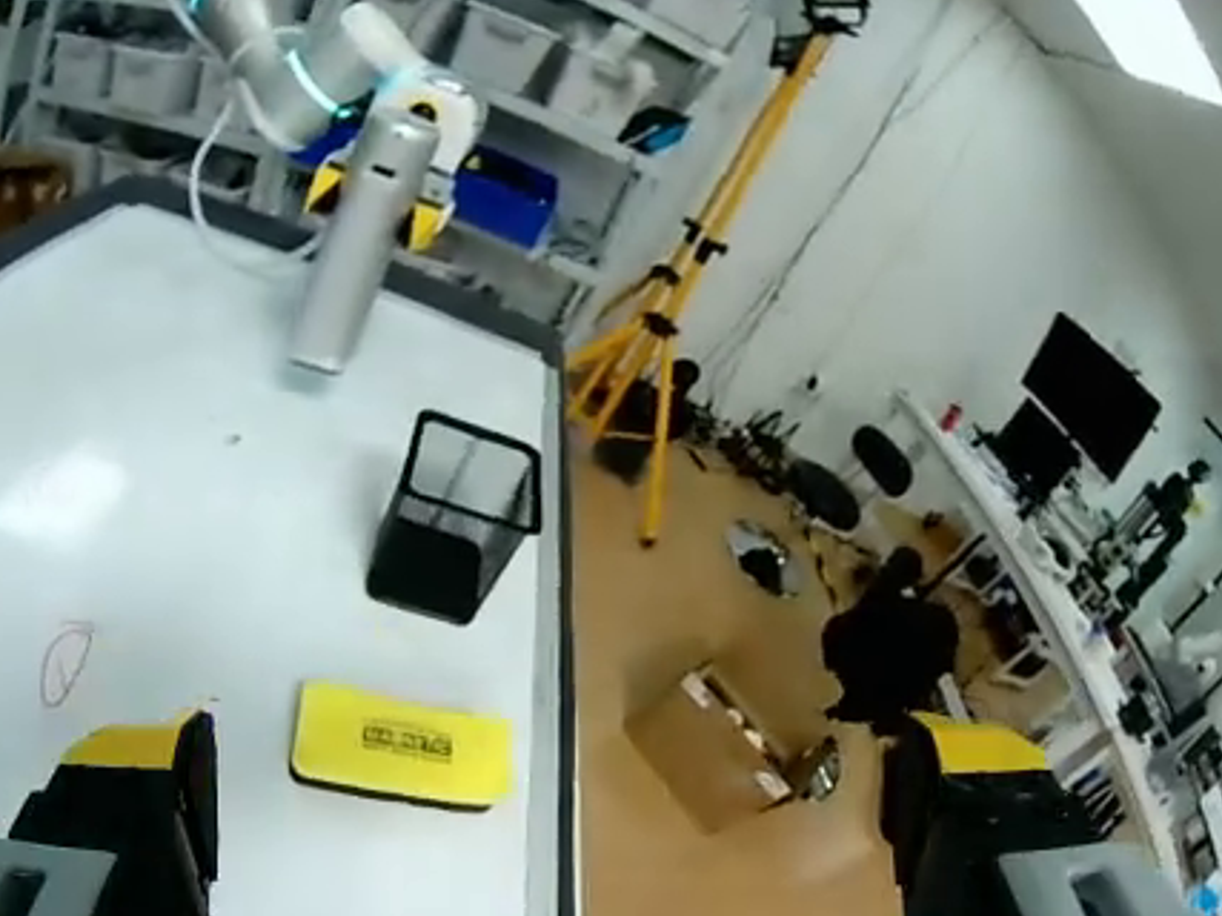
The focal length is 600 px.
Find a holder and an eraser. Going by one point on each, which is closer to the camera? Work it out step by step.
Holder: at (459, 513), depth ≈ 30.6 cm
Eraser: at (402, 745), depth ≈ 26.3 cm
Comparison: 26.3 < 30.6
Closer to the camera: eraser
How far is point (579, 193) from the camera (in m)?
2.179
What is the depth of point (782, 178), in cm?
219.1
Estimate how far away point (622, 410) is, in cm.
214.4
